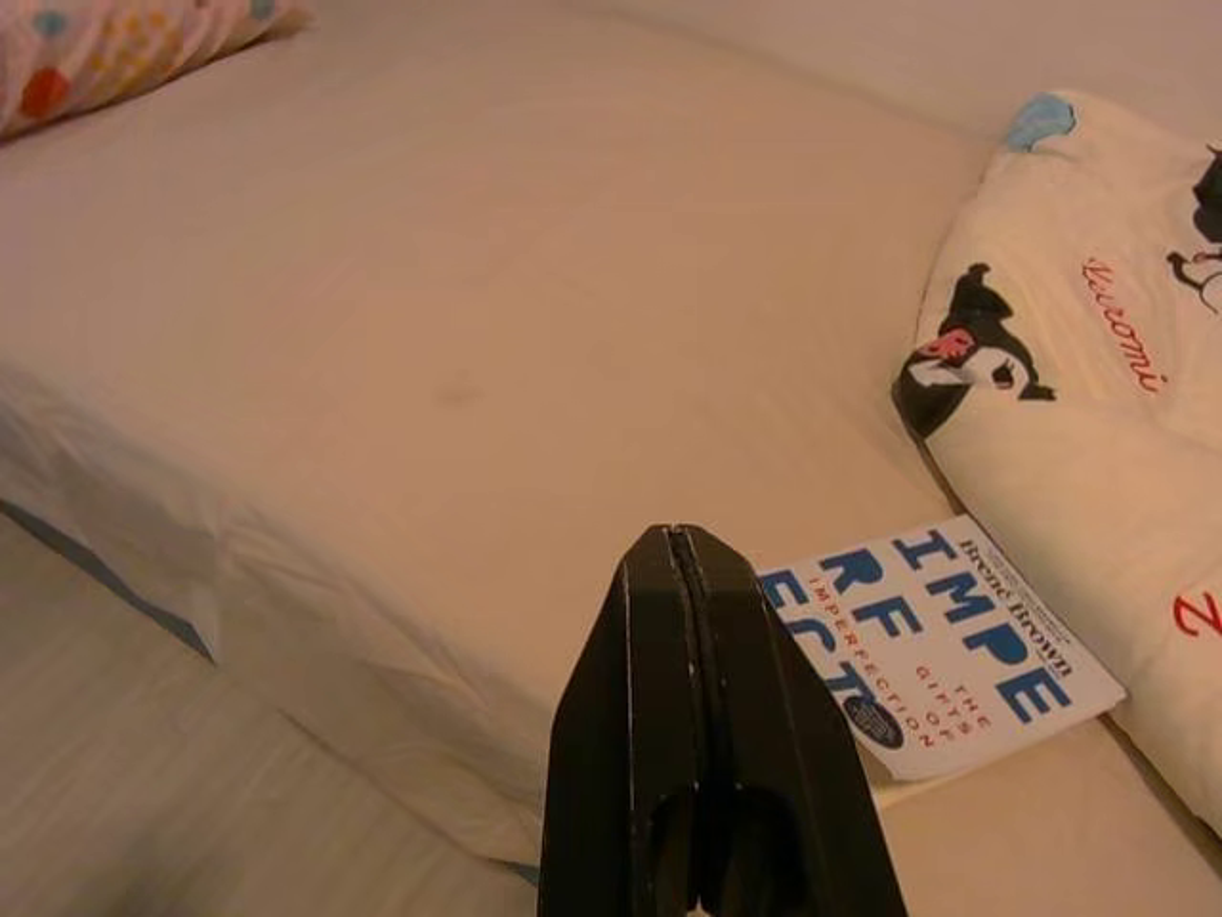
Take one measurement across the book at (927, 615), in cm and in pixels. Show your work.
Real size ≈ 12.9 cm
Endpoints: (880, 539), (1013, 751)
Apparent size = √((1013 - 880)² + (751 - 539)²) = 250 px
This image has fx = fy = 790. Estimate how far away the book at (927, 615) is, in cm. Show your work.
Distance = focal length · real size / apparent size = 790 · 12.9 / 250 = 40.8 cm
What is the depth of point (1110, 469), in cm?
43.5
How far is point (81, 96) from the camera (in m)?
0.770
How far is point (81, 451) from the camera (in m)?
0.494
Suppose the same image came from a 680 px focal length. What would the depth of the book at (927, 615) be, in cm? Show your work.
Distance = focal length · real size / apparent size = 680 · 12.9 / 250 = 35.1 cm
